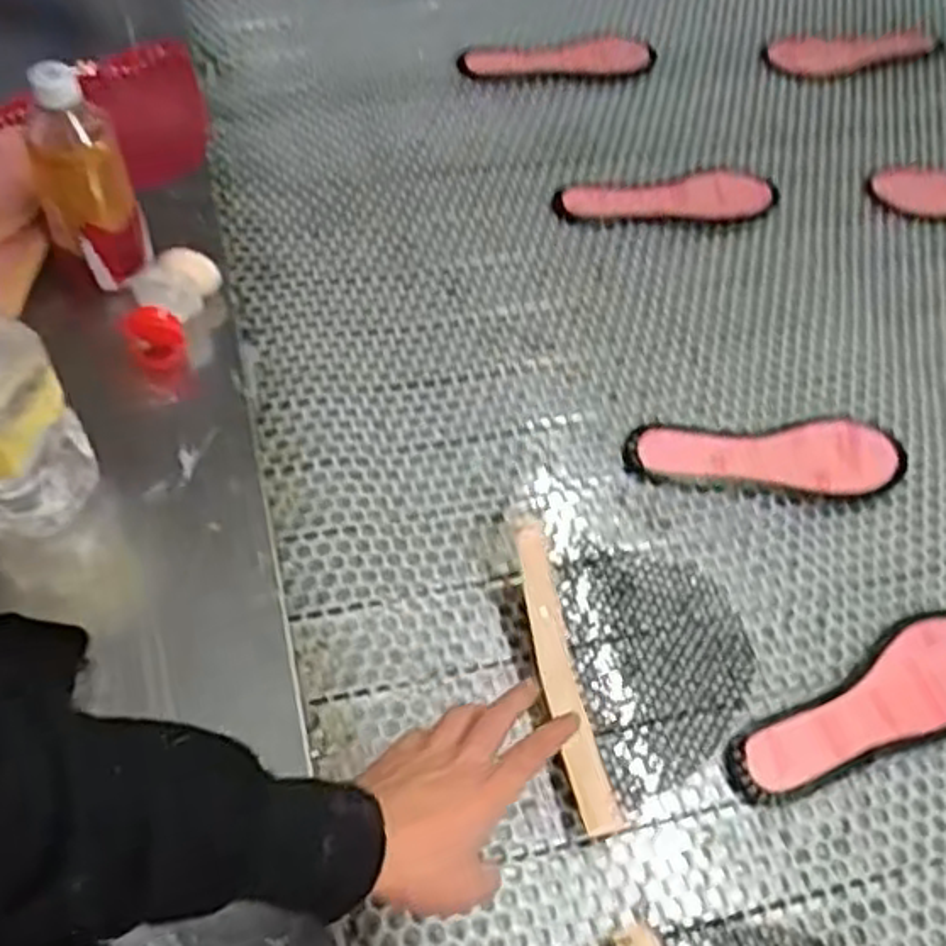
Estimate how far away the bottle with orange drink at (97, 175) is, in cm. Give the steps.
Opposite edges: (39, 61), (118, 290)
Actual span: about 19.2 cm
Span in pixels = sqrt((118 - 39)^2 + (290 - 61)^2) = 242 px
Focal length: about 990 px
Depth = focal length * actual span / span in pixels = 990 * 19.2 / 242 = 78.5 cm
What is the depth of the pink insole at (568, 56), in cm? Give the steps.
Opposite edges: (458, 57), (655, 56)
Actual span: about 22.9 cm
Span in pixels = sqrt((655 - 458)^2 + (57 - 56)^2) = 197 px
Depth = focal length * actual span / span in pixels = 990 * 22.9 / 197 = 115.1 cm
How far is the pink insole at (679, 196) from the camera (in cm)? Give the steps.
Opposite edges: (555, 196), (776, 196)
Actual span: about 22.8 cm
Span in pixels = 776 - 555 = 221 px
Depth = focal length * actual span / span in pixels = 990 * 22.8 / 221 = 102.1 cm
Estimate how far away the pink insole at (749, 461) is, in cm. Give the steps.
Opposite edges: (625, 458), (904, 458)
Actual span: about 23.2 cm
Span in pixels = 904 - 625 = 279 px
Depth = focal length * actual span / span in pixels = 990 * 23.2 / 279 = 82.3 cm
